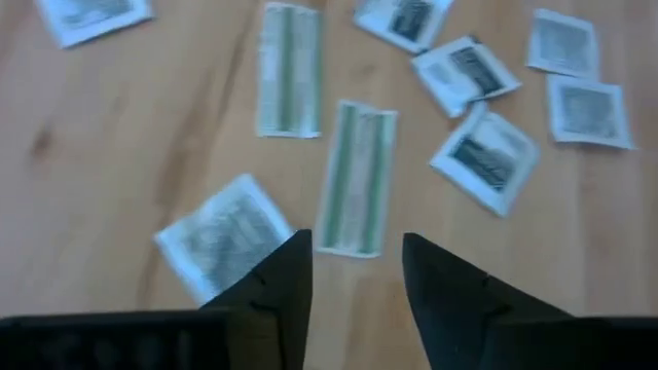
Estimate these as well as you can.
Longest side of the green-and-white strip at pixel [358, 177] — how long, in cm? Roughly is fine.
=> 9 centimeters.
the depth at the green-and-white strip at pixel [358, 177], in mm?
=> 188 millimeters.
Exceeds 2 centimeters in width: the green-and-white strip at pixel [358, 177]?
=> Yes.
